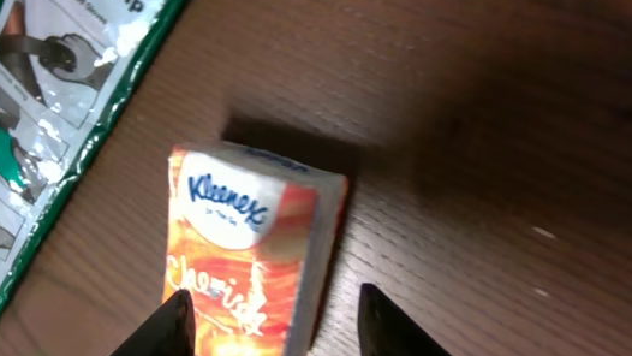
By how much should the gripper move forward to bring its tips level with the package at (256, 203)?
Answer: 2.3 centimetres
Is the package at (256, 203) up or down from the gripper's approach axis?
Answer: Up
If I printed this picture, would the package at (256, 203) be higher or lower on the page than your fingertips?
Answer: Higher
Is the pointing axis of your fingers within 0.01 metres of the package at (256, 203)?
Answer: No
